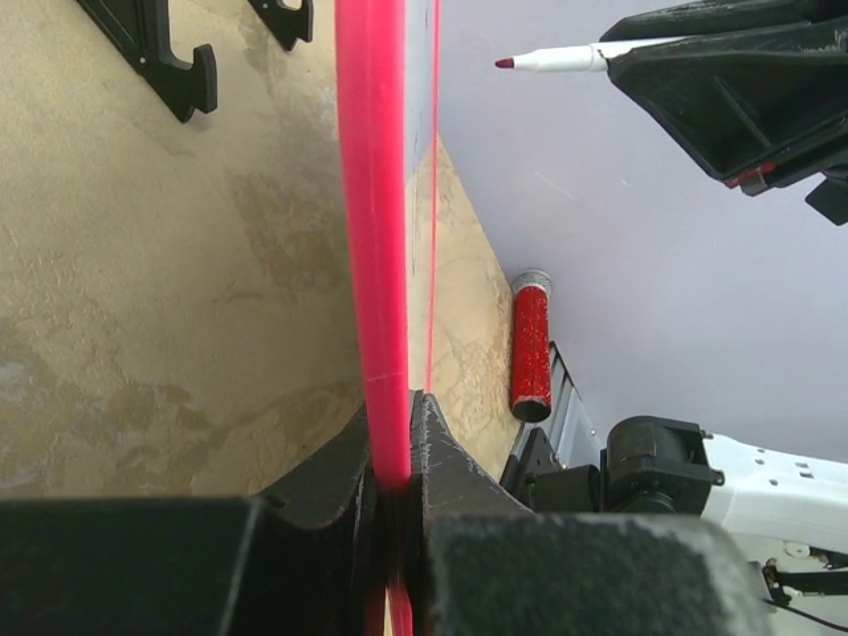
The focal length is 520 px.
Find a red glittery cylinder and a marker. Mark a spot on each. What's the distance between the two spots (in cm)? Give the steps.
Red glittery cylinder: pixel (531, 288), depth ≈ 64.3 cm
Marker: pixel (590, 56), depth ≈ 18.9 cm
Gap in the image plane ≈ 8.6 cm
Depth gap = 64.3 - 18.9 = 45.4 cm
Distance = sqrt(gap in the image plane^2 + depth gap^2) = sqrt(8.6^2 + 45.4^2) = 46.2 cm
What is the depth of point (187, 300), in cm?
23.5
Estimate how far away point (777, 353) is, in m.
0.63
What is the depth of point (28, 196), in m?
0.19
